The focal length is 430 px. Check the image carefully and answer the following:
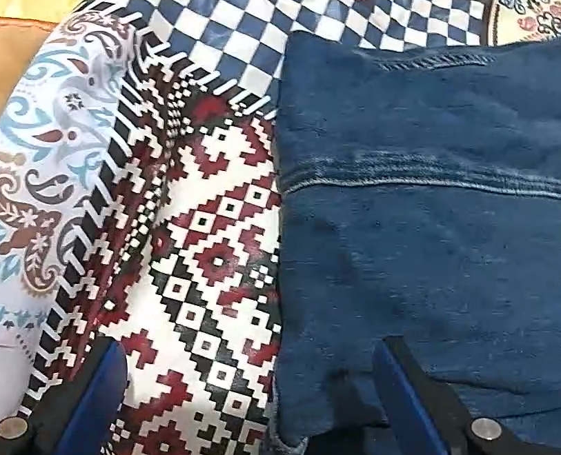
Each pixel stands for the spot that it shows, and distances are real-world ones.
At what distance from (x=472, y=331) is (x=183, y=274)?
0.401 feet

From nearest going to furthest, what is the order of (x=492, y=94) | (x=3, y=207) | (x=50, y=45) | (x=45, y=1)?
(x=3, y=207) < (x=50, y=45) < (x=45, y=1) < (x=492, y=94)

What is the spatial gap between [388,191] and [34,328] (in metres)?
0.153

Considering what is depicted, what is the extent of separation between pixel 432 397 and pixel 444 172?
0.121m

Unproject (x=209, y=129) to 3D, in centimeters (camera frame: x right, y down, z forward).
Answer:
(-3.6, -5.0, 21.0)

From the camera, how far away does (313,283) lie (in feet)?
0.554

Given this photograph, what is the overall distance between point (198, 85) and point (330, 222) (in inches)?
3.92

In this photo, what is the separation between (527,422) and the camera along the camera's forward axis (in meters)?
0.134

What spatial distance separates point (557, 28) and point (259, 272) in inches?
11.88

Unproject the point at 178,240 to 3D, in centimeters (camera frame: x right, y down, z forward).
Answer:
(-4.6, 0.6, 18.6)

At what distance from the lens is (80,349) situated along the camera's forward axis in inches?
6.11

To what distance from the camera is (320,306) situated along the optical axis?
0.164m

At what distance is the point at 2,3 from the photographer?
17.0cm

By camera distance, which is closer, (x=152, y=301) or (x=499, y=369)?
(x=499, y=369)

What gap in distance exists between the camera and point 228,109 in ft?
0.704

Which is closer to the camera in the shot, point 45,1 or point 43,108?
point 43,108

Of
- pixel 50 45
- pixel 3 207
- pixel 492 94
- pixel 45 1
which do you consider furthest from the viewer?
pixel 492 94

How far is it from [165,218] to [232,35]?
0.107 metres

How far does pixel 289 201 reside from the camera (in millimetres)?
186

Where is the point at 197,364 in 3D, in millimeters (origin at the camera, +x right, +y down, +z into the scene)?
(-34, 56, 164)

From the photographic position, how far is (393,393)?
0.096 metres

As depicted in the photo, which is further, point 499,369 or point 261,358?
point 261,358

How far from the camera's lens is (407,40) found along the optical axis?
0.259 meters
